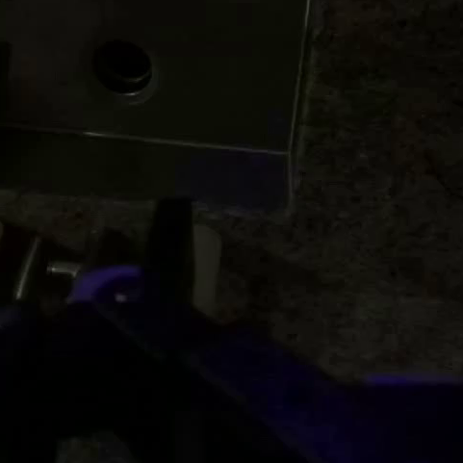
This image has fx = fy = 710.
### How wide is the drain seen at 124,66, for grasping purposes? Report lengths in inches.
3.6 inches

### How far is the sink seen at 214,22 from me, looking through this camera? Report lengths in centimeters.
96.7 centimeters

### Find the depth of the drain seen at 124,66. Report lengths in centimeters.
102.2 centimeters

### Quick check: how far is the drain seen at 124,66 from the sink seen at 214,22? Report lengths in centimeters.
15.4 centimeters

